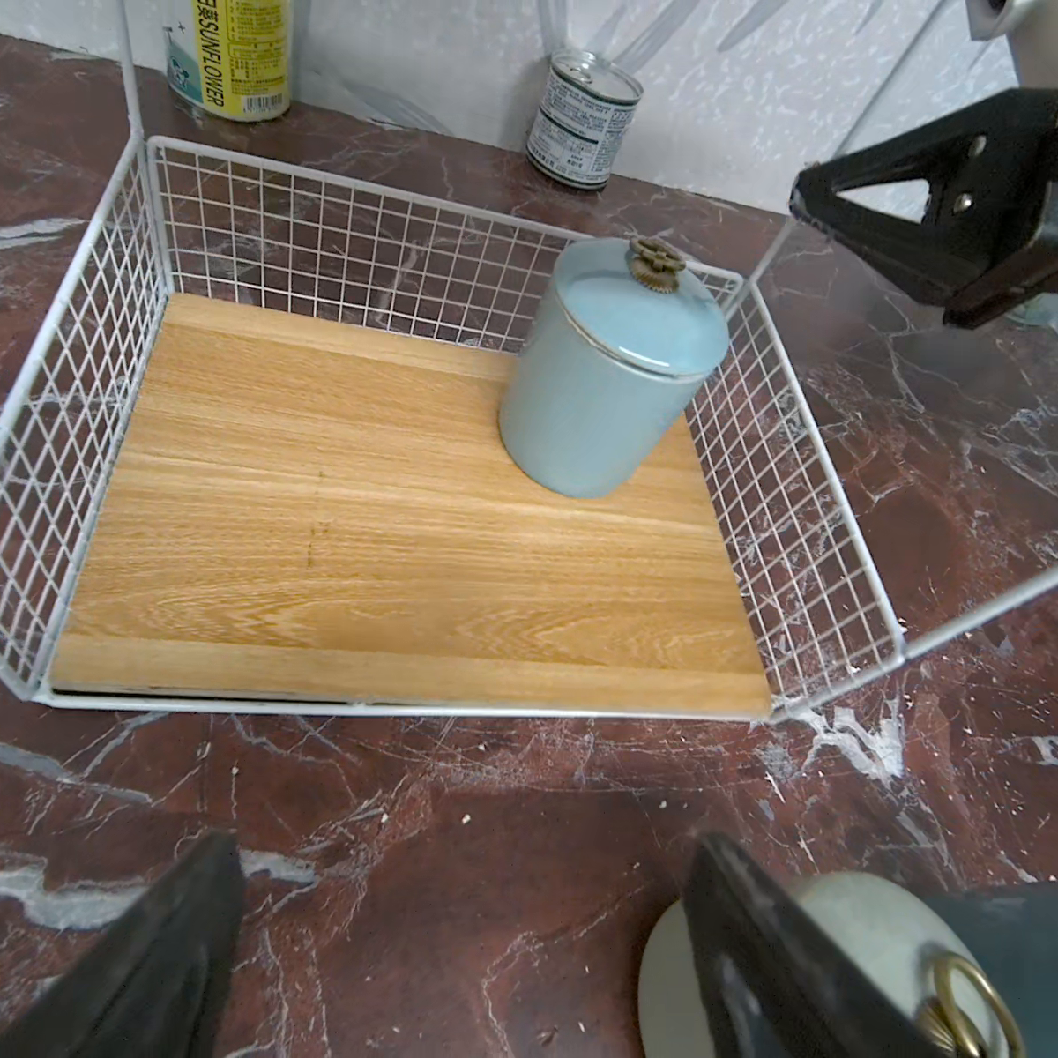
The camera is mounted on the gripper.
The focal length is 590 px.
[request] Is the breadth of the tin can smaller than 15 centimetres?
[reply] yes
[request] Which sits closer to the camera, the tin can or the yellow bottle, in this frame? Tell me briefly.
[reply] Should be the yellow bottle.
